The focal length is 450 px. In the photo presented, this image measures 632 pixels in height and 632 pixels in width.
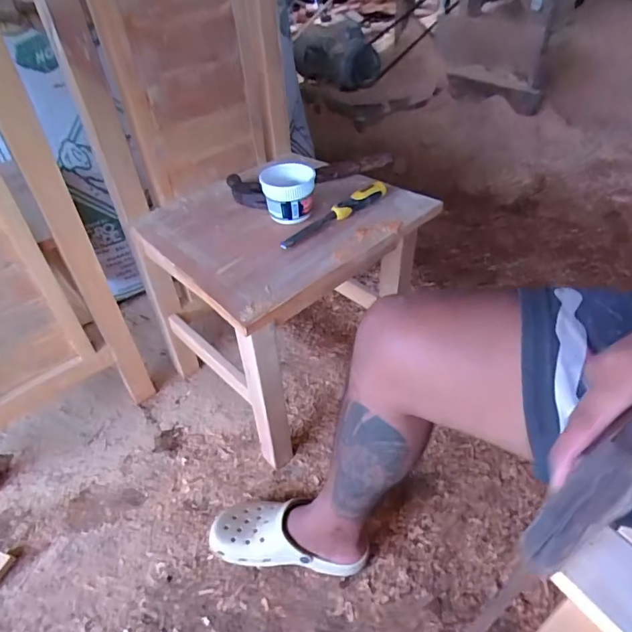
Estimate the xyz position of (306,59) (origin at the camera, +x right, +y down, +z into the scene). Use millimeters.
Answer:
(-48, -1371, 2432)

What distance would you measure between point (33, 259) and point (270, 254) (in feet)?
1.313

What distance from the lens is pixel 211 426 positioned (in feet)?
3.374

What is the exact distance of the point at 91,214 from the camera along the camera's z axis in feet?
3.888

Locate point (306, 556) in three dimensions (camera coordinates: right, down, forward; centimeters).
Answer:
(-1.5, 39.9, 75.2)

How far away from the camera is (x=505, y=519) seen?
844mm

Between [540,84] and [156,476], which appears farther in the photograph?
[540,84]

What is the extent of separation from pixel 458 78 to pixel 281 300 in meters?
2.313

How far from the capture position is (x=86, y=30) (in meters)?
0.696

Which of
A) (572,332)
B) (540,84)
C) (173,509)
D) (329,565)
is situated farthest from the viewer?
(540,84)

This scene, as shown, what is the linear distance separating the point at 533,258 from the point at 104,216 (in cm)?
126.2

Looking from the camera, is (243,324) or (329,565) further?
(329,565)

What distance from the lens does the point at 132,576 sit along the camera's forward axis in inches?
31.46

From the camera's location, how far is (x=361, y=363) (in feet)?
1.641

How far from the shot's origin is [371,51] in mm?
2568

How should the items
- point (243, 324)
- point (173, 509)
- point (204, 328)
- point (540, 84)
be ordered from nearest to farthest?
point (243, 324)
point (173, 509)
point (204, 328)
point (540, 84)

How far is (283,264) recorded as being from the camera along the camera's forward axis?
70.8 centimetres

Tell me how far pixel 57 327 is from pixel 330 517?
2.008ft

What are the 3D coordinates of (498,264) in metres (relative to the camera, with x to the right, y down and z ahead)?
(0.578, -0.164, 1.438)

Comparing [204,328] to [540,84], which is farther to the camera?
[540,84]

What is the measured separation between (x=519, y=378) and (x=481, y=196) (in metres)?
1.482

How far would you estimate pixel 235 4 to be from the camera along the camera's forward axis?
33.09 inches

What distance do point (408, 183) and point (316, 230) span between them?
185.6 cm
